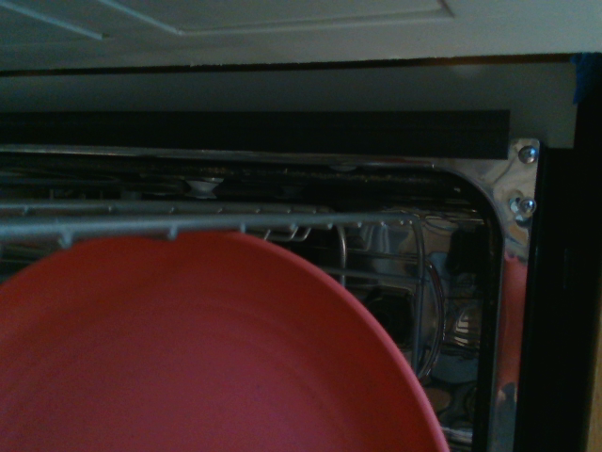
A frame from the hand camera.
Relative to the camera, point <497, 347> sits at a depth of 31.7 centimeters.
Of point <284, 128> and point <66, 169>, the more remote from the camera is point <66, 169>.
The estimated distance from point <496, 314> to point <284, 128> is 16.2 centimeters.
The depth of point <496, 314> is 31.6 centimeters.
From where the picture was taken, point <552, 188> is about 29.8 centimeters away.
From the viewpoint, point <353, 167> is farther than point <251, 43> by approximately 6.6 centimeters.
